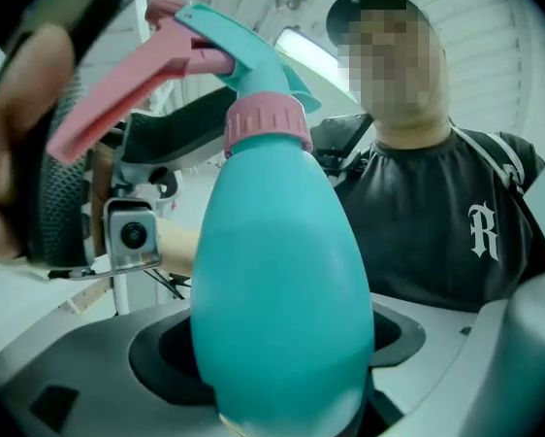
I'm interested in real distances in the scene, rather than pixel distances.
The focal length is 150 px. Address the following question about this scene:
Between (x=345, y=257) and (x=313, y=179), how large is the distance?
40 millimetres

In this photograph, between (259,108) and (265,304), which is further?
(259,108)

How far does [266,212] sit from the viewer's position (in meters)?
0.058

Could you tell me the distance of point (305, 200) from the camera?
62 millimetres

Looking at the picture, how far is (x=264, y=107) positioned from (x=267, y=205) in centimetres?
6.1

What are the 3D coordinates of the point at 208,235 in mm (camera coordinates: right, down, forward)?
(-31, 8, 67)

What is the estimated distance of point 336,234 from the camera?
0.198 feet

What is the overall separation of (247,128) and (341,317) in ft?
0.333

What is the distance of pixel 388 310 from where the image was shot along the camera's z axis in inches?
2.23

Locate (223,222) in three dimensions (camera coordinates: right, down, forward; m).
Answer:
(-0.022, 0.002, 0.063)

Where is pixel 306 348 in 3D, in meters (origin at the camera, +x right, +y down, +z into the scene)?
(0.012, 0.048, 0.042)

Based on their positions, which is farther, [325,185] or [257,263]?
[325,185]

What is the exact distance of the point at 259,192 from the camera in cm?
6.2

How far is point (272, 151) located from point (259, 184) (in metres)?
0.021

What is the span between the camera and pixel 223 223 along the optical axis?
2.47 inches

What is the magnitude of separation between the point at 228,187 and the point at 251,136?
0.032 m

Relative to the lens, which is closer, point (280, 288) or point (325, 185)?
point (280, 288)

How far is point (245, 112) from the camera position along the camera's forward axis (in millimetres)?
76

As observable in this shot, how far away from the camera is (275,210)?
5.8cm

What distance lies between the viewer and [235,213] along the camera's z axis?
6.2cm
